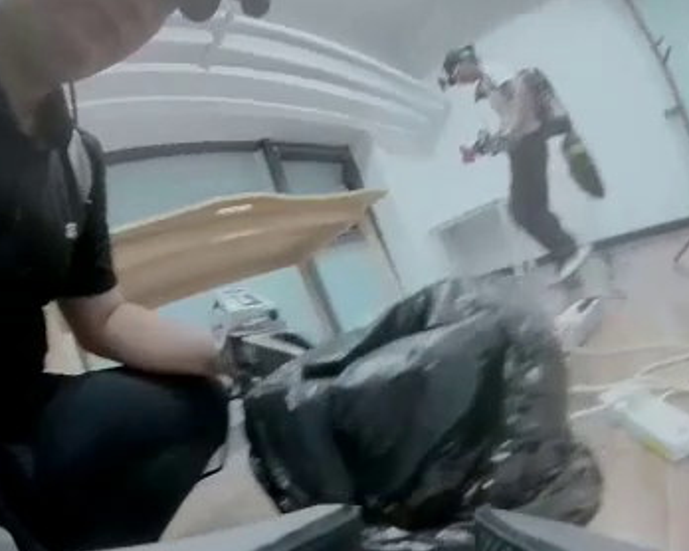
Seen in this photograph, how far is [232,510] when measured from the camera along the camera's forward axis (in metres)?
0.548

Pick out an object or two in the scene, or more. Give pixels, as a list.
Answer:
- bin (567, 466)

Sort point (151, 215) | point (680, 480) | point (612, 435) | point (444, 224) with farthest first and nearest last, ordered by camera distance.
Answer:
point (444, 224) → point (151, 215) → point (612, 435) → point (680, 480)

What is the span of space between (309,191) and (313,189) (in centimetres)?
5.4

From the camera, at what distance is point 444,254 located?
3290mm

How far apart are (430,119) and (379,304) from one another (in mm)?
2409

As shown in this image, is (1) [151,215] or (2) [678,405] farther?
(1) [151,215]

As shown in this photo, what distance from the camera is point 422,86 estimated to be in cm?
296.4

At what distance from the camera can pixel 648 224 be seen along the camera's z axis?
2.035 meters

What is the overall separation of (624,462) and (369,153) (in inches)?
127.33

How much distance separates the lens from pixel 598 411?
1.114ft

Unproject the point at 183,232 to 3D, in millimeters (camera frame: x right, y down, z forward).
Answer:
(-488, -144, 917)

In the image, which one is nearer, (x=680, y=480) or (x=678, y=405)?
(x=680, y=480)

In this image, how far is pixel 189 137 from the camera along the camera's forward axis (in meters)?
2.134

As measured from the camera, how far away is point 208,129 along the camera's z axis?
2166mm

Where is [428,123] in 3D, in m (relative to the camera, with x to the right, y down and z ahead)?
(0.943, -1.906, 3.586)

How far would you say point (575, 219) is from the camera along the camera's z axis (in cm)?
257.0

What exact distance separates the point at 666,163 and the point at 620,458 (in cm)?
329.7
